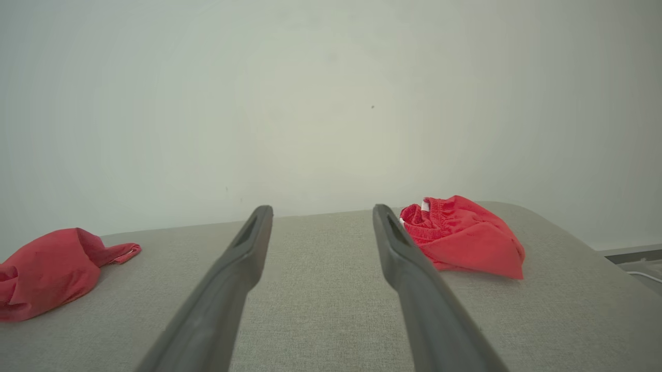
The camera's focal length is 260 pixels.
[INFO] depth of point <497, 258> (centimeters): 28
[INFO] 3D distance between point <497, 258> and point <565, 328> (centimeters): 8
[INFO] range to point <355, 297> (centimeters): 30
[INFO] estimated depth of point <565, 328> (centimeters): 23
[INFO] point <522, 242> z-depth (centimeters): 36
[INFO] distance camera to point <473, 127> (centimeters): 57
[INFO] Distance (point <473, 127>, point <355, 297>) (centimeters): 48
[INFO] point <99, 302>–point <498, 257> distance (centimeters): 54
